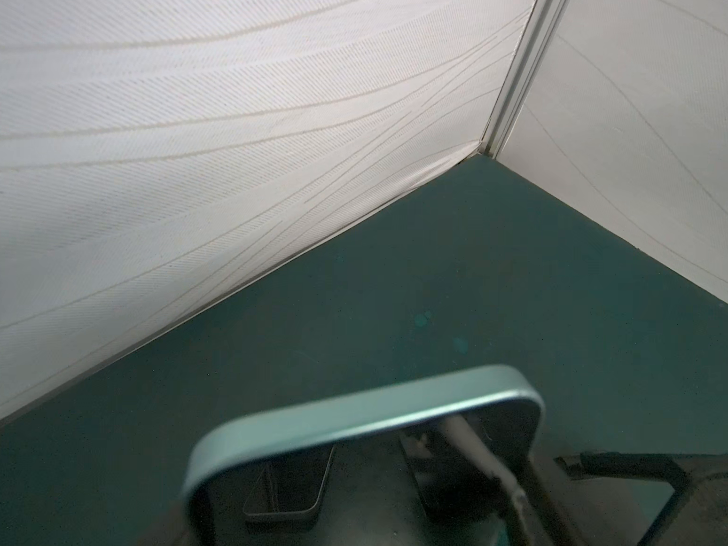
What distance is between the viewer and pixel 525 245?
0.393m

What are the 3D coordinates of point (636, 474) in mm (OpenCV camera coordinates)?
(160, 110, 187)

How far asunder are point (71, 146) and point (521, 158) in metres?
0.564

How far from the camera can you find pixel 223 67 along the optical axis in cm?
19.6

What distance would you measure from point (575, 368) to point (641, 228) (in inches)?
11.43

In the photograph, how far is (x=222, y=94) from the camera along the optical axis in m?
0.205

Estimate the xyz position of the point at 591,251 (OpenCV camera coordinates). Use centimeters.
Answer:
(29.3, -2.6, 39.8)

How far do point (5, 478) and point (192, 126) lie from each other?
25.0 centimetres

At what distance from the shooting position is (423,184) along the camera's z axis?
447mm

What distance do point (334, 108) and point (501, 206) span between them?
0.902 feet

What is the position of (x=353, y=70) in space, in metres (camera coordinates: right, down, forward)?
(-0.008, -0.160, 0.263)

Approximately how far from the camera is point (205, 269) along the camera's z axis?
29.5cm

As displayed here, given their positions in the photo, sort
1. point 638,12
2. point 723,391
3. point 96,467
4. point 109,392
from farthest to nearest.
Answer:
1. point 638,12
2. point 723,391
3. point 109,392
4. point 96,467

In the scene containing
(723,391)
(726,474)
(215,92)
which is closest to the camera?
(726,474)

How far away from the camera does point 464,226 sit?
40.3 cm

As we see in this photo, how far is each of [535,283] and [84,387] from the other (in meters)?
0.431

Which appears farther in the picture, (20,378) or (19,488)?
(20,378)

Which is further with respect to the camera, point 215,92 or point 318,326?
point 318,326

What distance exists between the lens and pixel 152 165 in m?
0.206

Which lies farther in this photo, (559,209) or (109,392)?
(559,209)

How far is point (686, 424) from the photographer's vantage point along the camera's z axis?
0.278 meters

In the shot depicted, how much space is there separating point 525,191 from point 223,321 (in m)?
0.433

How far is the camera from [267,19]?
0.635 feet
